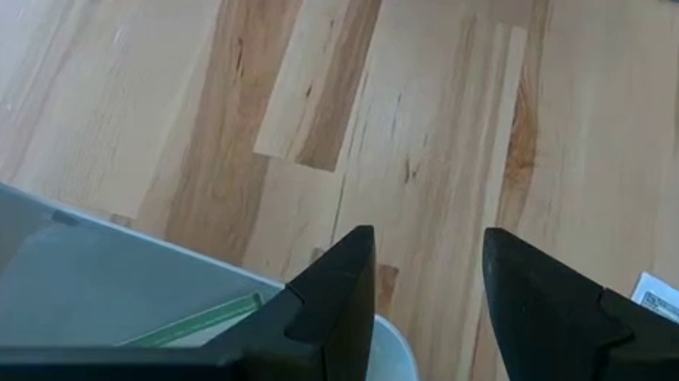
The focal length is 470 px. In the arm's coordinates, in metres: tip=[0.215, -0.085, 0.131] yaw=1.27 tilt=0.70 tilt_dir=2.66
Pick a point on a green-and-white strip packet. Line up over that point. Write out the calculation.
Green-and-white strip packet: at (187, 333)
Spot straight below the gripper: (375, 299)
Gap right in the picture ≈ -0.088 m
Gap up in the picture ≈ -0.016 m
Picture right, in the arm's axes = (cos(yaw), sin(yaw)) = (cos(1.27), sin(1.27)) = (0.296, 0.955)
Picture up, in the arm's axes = (-sin(yaw), cos(yaw)) = (-0.955, 0.296)
Move = gap right × picture right + gap up × picture up = -0.088 × (0.296, 0.955) + (-0.016) × (-0.955, 0.296) = (-0.011, -0.089) m
Target = tip + move = (0.215, -0.085) + (-0.011, -0.089) = (0.204, -0.174) m
Distance to move = √((-0.011)² + (-0.089)²) = 0.090 m
Already lined up (within 0.02 m)? 0.090 ≥ 0.02, so no
